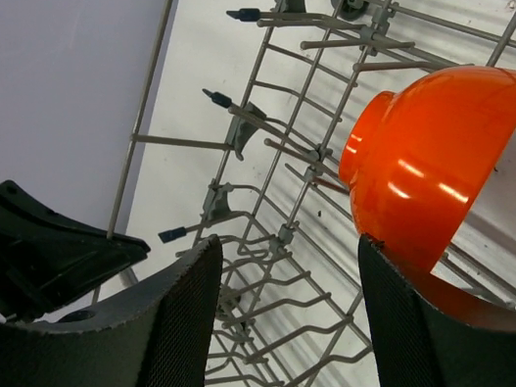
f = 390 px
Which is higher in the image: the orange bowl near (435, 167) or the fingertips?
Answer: the orange bowl near (435, 167)
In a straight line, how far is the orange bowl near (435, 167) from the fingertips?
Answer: 0.058 m
